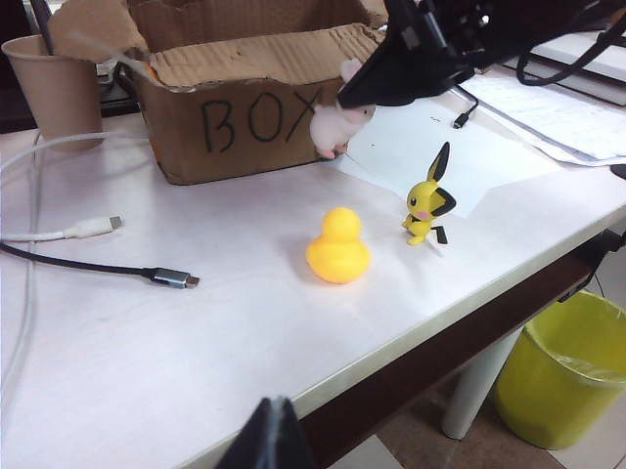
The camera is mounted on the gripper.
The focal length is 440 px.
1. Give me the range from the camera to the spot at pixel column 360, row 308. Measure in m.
0.293
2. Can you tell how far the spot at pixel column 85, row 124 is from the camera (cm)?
42.5
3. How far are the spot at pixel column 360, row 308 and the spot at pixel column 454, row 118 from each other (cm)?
39.2
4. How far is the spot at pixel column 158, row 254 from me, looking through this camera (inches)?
12.6
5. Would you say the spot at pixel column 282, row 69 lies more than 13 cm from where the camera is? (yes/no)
Yes
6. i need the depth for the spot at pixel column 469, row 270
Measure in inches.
13.2
